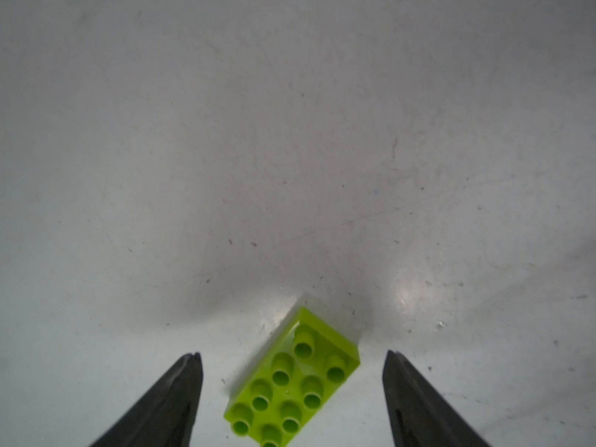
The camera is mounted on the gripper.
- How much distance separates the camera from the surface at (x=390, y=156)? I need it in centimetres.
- The depth is 9.5 centimetres.
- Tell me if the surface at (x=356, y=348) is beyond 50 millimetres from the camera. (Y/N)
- Y
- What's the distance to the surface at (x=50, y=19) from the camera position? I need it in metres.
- Somewhere near 0.099 metres.
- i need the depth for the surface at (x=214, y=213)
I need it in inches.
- It's roughly 4.2 inches from the lens.
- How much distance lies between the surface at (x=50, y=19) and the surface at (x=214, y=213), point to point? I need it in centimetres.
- roughly 9.7 centimetres
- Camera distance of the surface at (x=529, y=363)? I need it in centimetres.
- It's about 10.4 centimetres away.
